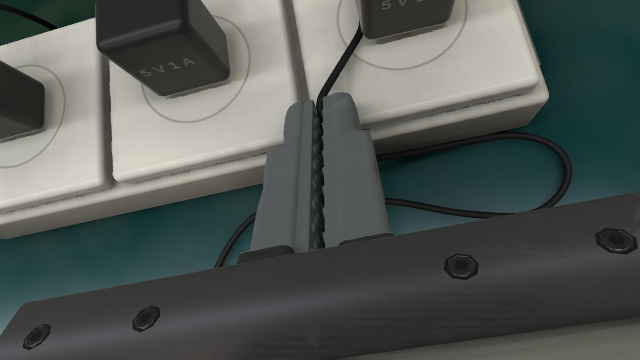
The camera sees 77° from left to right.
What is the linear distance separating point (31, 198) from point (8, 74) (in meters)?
0.05

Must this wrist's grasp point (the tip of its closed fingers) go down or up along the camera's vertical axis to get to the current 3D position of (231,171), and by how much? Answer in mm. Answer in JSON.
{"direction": "down", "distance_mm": 18}

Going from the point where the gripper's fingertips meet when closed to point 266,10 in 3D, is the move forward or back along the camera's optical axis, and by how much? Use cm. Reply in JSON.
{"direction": "forward", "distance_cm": 2.1}

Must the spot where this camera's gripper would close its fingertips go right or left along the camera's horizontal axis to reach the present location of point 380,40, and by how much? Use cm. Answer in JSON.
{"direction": "right", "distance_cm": 2.2}

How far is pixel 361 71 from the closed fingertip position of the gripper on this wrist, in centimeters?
2.6

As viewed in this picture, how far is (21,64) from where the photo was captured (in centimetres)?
19.3

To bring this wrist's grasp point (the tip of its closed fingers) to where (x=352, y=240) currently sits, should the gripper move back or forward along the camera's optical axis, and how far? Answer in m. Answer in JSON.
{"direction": "back", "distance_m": 0.068}

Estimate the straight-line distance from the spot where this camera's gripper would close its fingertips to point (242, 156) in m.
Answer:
0.04

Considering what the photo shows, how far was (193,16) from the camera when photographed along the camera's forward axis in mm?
137

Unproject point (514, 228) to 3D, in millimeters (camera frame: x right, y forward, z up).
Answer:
(29, 61, -7)

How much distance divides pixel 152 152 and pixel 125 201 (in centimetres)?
3.4

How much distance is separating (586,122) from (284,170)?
5.54 inches

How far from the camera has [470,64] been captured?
0.15 m

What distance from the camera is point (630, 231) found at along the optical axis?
56mm

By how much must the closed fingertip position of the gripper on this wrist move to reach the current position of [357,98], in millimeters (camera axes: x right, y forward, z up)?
(13, 4, 9)

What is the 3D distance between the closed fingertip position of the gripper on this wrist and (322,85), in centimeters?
1.7

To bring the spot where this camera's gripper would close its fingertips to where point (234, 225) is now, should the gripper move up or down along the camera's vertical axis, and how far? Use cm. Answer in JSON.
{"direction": "down", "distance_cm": 4.4}

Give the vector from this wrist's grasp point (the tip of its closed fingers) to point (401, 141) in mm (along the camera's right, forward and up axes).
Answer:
(32, 17, -6)

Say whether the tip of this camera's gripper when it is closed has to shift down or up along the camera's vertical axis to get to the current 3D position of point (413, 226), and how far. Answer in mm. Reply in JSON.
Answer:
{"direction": "down", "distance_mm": 42}

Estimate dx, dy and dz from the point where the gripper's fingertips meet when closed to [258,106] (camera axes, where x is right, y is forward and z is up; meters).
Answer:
(-0.026, 0.012, 0.007)
